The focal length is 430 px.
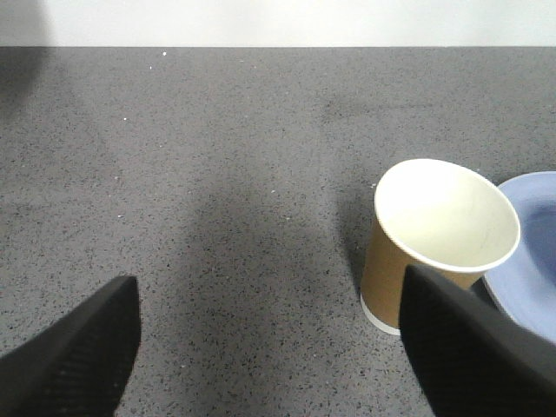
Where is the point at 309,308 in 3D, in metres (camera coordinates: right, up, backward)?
(0.034, -0.100, -0.361)

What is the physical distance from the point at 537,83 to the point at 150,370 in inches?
23.19

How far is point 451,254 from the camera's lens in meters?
0.311

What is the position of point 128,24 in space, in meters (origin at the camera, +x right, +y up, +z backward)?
(-0.194, 0.226, -0.591)

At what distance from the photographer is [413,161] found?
298 mm

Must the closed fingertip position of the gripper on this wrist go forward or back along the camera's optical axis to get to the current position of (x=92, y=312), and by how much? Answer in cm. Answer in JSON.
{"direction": "back", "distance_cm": 2.8}

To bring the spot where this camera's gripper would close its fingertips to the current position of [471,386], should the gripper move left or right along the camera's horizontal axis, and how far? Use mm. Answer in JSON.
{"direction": "right", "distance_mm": 40}

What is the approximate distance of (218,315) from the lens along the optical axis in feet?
1.164

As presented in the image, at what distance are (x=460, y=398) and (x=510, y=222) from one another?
8.60 inches

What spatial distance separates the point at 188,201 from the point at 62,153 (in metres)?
0.159

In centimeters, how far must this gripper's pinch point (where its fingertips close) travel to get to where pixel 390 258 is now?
17.3

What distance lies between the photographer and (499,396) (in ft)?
0.247

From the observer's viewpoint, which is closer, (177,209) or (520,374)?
(520,374)

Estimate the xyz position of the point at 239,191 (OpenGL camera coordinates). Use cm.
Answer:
(-3.1, -0.2, -44.5)

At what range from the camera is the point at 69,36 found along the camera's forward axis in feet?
1.973

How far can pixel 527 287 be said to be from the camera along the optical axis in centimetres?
37.4

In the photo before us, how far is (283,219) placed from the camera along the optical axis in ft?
1.384

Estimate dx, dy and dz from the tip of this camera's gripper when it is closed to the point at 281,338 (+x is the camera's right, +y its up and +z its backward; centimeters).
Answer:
(0.9, -8.9, -22.4)

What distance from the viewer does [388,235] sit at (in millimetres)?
263

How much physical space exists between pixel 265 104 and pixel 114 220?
9.26 inches

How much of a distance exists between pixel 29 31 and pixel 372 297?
572 millimetres

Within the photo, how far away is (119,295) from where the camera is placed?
4.09 inches

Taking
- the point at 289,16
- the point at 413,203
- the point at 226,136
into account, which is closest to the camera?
the point at 413,203

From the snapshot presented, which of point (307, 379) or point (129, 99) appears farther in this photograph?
point (129, 99)

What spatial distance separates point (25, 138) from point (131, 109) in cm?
12.1

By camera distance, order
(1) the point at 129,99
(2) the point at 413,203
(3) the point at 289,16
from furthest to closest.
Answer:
(3) the point at 289,16 > (1) the point at 129,99 > (2) the point at 413,203

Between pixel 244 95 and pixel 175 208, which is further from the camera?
pixel 244 95
